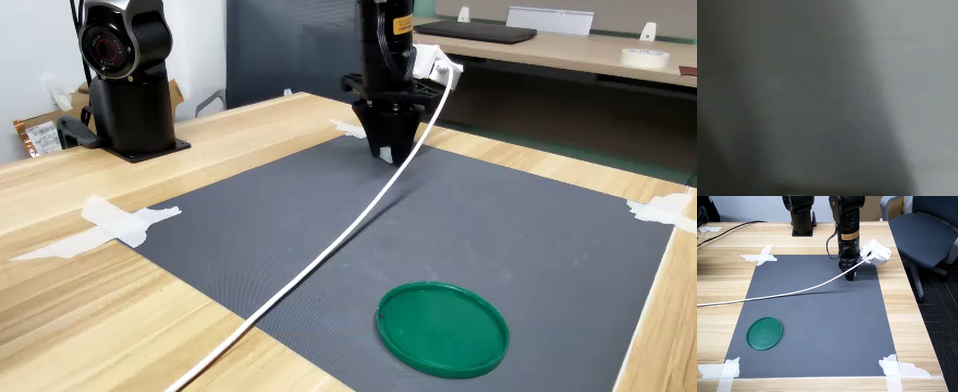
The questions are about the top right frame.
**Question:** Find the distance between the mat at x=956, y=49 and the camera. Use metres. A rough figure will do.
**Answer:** 0.12

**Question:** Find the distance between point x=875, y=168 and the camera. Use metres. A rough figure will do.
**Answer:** 0.13

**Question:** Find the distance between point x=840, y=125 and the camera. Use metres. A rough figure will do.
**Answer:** 0.13

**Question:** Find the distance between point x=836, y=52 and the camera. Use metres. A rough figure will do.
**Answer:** 0.12

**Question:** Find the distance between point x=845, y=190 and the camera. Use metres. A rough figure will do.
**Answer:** 0.14

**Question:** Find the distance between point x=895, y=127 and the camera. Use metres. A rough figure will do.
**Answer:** 0.13

